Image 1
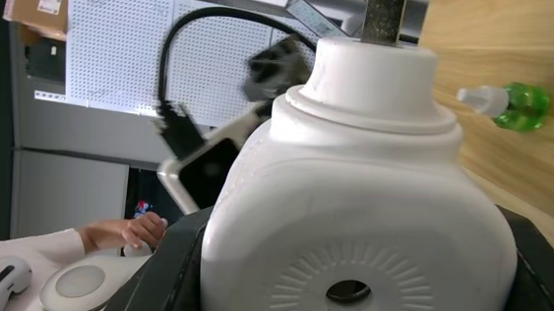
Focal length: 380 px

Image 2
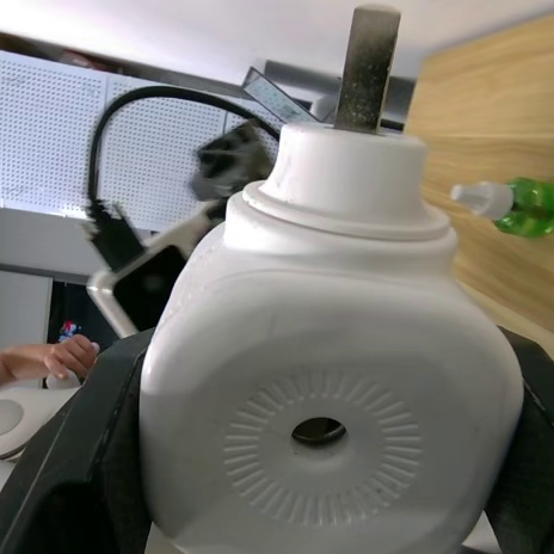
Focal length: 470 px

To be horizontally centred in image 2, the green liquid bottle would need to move left.
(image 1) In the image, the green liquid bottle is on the right.
